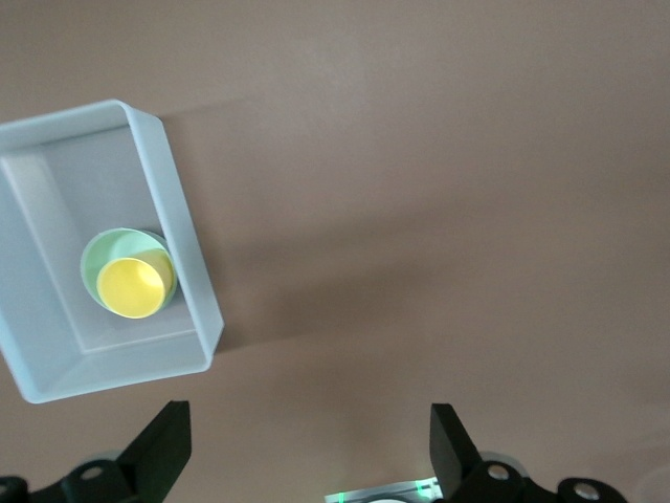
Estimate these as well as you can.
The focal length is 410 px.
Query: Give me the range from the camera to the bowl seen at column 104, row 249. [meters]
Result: 0.547 m
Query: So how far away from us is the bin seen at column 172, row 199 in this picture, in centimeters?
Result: 49.0 cm
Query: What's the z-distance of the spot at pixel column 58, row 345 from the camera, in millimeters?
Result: 556 mm
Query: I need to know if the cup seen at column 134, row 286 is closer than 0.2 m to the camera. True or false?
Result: false
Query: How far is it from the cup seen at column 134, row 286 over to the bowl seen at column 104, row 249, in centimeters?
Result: 9.3 cm
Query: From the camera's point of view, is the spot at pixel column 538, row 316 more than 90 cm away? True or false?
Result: false
